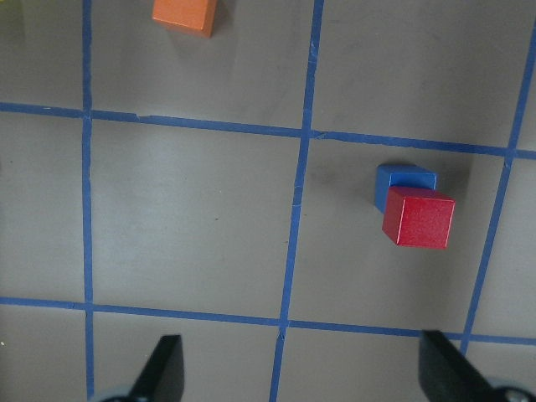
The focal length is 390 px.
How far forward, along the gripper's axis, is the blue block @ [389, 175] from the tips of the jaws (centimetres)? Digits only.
25.0

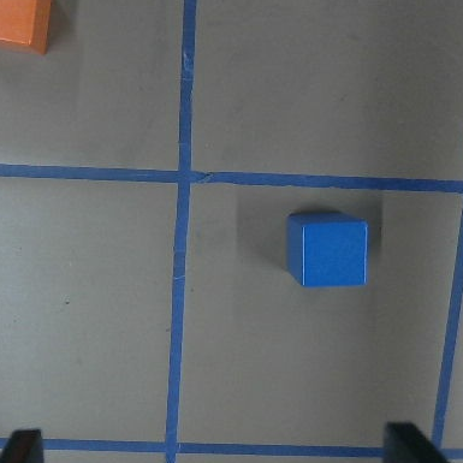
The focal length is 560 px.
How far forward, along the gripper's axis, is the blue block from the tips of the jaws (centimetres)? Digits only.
25.7

